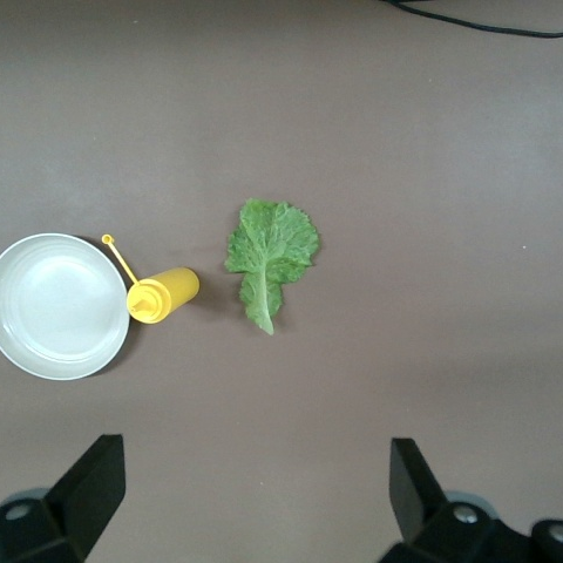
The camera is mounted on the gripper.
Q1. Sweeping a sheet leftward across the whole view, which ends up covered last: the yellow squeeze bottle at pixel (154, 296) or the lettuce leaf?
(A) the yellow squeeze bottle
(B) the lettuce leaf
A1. A

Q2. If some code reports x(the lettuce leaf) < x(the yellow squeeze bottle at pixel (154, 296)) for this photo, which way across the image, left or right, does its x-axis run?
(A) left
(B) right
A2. A

